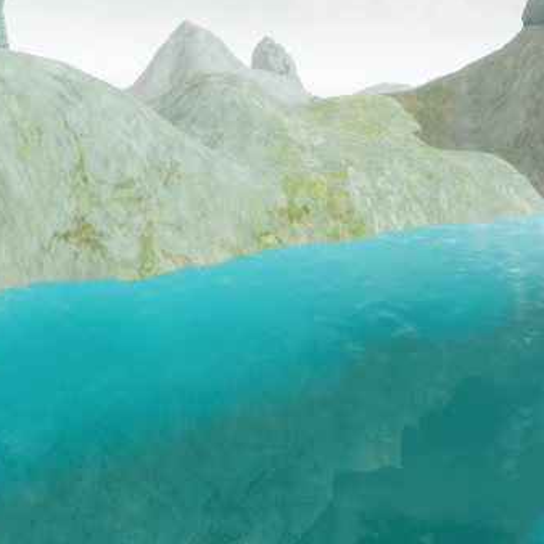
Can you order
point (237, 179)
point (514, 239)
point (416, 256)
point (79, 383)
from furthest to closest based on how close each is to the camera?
1. point (514, 239)
2. point (416, 256)
3. point (237, 179)
4. point (79, 383)

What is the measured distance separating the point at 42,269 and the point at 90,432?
749cm

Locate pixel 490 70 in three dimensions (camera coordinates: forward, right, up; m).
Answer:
(49.22, 21.55, 19.75)

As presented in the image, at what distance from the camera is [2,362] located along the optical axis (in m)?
20.5

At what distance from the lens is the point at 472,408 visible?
26099mm

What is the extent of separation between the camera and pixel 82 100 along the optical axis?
2472 centimetres

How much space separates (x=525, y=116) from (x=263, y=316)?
32.4m

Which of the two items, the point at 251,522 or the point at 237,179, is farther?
the point at 237,179

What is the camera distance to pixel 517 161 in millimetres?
39896

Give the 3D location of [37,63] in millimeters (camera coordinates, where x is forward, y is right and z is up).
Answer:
(24795, -10027, 9063)

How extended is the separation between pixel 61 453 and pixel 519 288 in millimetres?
26339

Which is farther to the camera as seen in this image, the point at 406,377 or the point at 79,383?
the point at 406,377

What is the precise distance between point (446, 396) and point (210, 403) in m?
12.9

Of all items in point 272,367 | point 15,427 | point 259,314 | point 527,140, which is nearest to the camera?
point 15,427

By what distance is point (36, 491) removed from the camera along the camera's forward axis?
17.3 metres

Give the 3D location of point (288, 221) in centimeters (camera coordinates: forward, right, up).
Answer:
(2859, 110, 273)

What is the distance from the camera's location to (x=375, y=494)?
62.5 ft

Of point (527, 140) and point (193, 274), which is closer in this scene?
point (193, 274)

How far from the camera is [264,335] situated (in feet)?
74.8

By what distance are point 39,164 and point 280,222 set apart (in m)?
11.5

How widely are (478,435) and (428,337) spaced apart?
18.4ft

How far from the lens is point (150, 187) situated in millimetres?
25239

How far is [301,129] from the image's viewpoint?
3408cm
